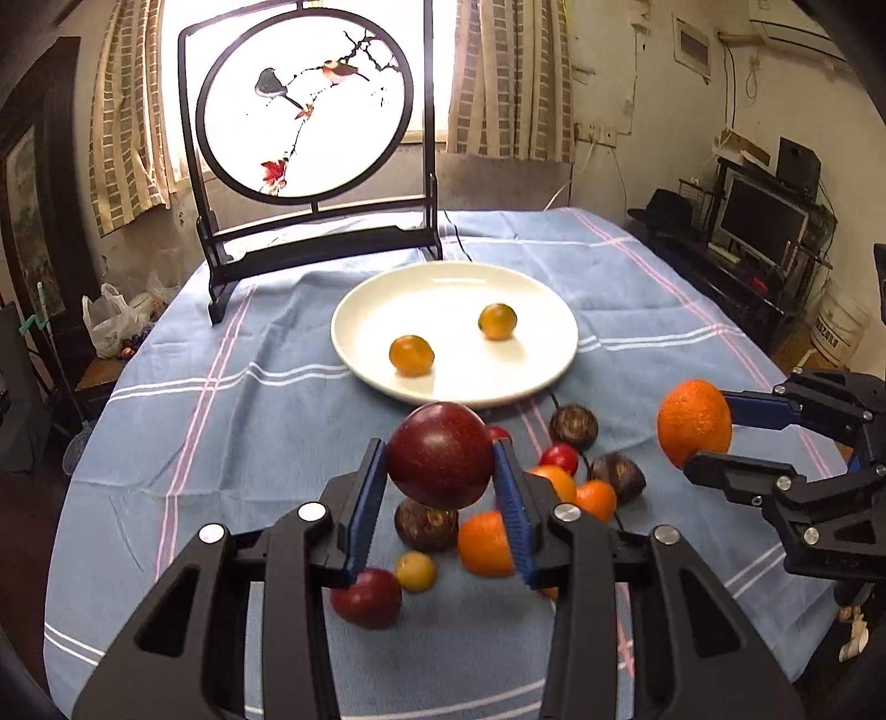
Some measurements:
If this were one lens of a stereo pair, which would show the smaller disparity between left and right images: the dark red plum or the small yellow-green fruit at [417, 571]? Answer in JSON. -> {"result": "the small yellow-green fruit"}
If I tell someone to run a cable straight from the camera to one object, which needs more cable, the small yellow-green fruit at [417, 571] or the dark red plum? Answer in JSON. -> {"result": "the small yellow-green fruit"}
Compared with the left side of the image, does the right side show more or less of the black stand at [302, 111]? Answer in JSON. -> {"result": "less"}
